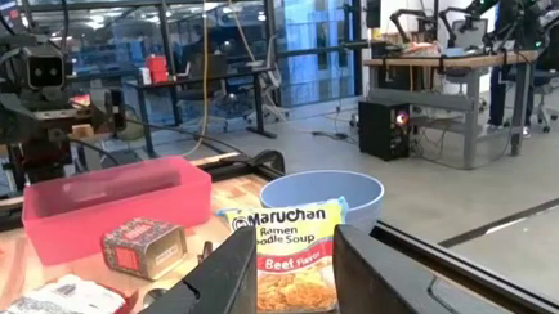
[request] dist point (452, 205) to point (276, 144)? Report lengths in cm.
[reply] 219.3 cm or so.
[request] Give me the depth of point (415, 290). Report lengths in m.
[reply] It's 0.073 m away.
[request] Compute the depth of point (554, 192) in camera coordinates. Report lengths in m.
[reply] I'd estimate 2.745 m.
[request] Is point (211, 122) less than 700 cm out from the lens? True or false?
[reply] True.
